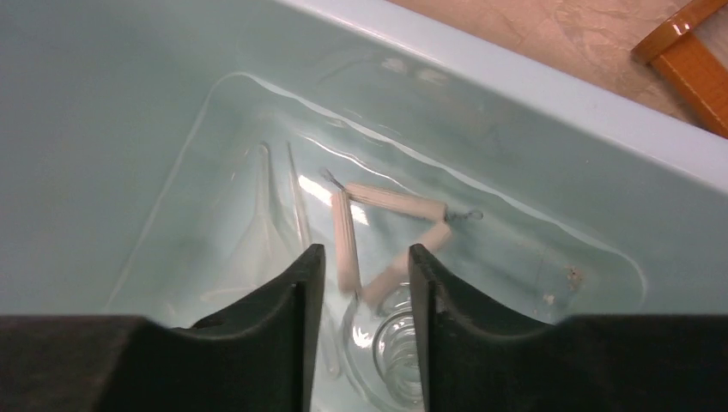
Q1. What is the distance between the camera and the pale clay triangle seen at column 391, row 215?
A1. 23.2 cm.

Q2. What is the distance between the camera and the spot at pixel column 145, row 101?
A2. 18.2 cm.

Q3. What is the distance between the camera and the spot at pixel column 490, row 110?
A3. 9.9 cm.

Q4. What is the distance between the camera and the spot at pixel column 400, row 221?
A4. 23.1 cm.

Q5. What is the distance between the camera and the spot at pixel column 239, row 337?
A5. 5.3 cm.

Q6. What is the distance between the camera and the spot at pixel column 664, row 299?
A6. 15.7 cm.

